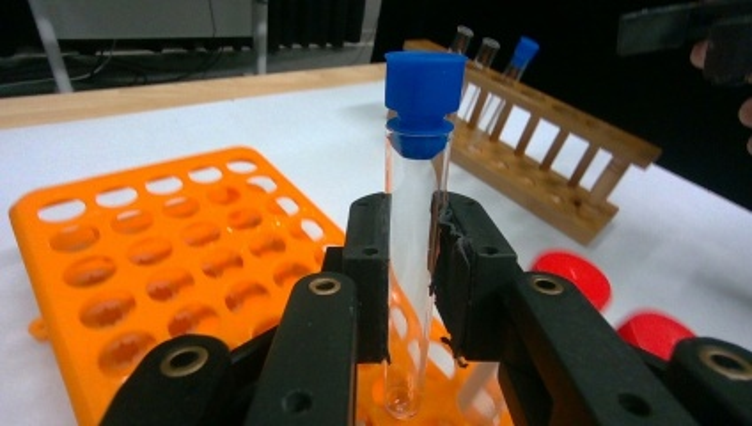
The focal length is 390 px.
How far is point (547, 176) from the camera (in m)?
0.369
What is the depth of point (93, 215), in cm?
17.8
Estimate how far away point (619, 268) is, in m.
0.306
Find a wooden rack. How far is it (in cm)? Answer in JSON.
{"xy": [573, 206], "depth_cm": 33.7}
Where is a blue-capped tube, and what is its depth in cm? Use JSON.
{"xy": [424, 75], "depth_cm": 6.6}
